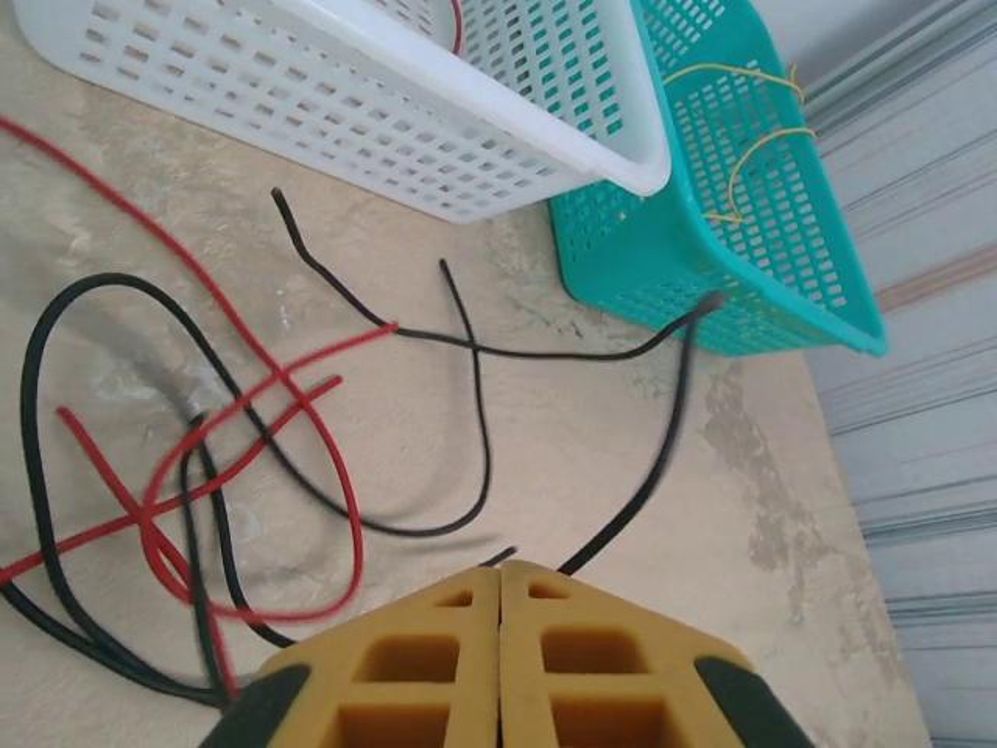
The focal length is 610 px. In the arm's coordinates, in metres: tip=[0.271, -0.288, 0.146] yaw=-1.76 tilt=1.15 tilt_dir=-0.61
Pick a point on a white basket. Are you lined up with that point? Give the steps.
White basket: pixel (354, 89)
Going straight down, the gripper lands at: (200, 651)
Offset right in the image ≈ -0.017 m (as if seen from straight overhead; perspective puts the point's pixel right of the landing spot)
Offset up in the image ≈ 0.166 m
Image right, in the arm's axes = (cos(yaw), sin(yaw)) = (cos(-1.76), sin(-1.76)) = (-0.188, -0.982)
Image up, in the arm's axes = (-sin(yaw), cos(yaw)) = (0.982, -0.188)
Move = offset right · image right + offset up · image up = -0.017 · (-0.188, -0.982) + 0.166 · (0.982, -0.188) = (0.166, -0.015) m
Target = tip + move = (0.271, -0.288) + (0.166, -0.015) = (0.437, -0.303) m
Distance to move = √(0.166² + (-0.015)²) = 0.167 m
Lined up (within 0.02 m)? 0.167 ≥ 0.02, so no
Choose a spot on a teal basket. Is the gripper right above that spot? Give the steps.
Teal basket: pixel (639, 256)
Going straight down, the gripper lands at: (200, 651)
Offset right in the image ≈ 0.148 m
Offset up in the image ≈ 0.192 m
Image right, in the arm's axes = (cos(yaw), sin(yaw)) = (cos(-1.76), sin(-1.76)) = (-0.188, -0.982)
Image up, in the arm's axes = (-sin(yaw), cos(yaw)) = (0.982, -0.188)
Move = offset right · image right + offset up · image up = 0.148 · (-0.188, -0.982) + 0.192 · (0.982, -0.188) = (0.161, -0.181) m
Target = tip + move = (0.271, -0.288) + (0.161, -0.181) = (0.432, -0.469) m
Distance to move = √(0.161² + (-0.181)²) = 0.242 m
Lined up (within 0.02 m)? 0.242 ≥ 0.02, so no
